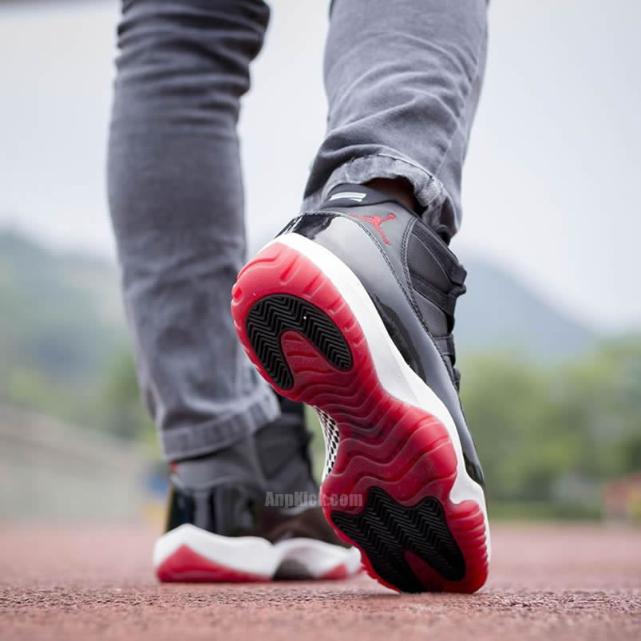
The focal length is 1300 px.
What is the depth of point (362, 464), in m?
0.927
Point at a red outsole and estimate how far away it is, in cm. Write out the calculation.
Location: (363, 415)
Opposite edges: (255, 257), (478, 587)
Apparent span = sqrt((478 - 255)^2 + (587 - 257)^2) = 398 px
Physical span: about 27.8 cm
Depth = focal length * physical span / apparent span = 1300 * 27.8 / 398 = 90.8 cm
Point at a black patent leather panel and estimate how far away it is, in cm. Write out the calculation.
Location: (390, 294)
Opposite edges: (342, 211), (481, 484)
Apparent span = sqrt((481 - 342)^2 + (484 - 211)^2) = 306 px
Physical span: about 21.7 cm
Depth = focal length * physical span / apparent span = 1300 * 21.7 / 306 = 92.2 cm
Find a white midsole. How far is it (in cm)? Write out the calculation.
Location: (390, 360)
Opposite edges: (294, 233), (488, 559)
Apparent span = sqrt((488 - 294)^2 + (559 - 233)^2) = 379 px
Physical span: about 26.3 cm
Depth = focal length * physical span / apparent span = 1300 * 26.3 / 379 = 90.2 cm
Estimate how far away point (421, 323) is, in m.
0.932
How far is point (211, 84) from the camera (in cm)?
119.6
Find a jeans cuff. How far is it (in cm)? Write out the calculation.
Location: (388, 169)
Opposite edges: (330, 176), (445, 190)
Apparent span = sqrt((445 - 330)^2 + (190 - 176)^2) = 116 px
Physical span: about 8.5 cm
Depth = focal length * physical span / apparent span = 1300 * 8.5 / 116 = 95.3 cm
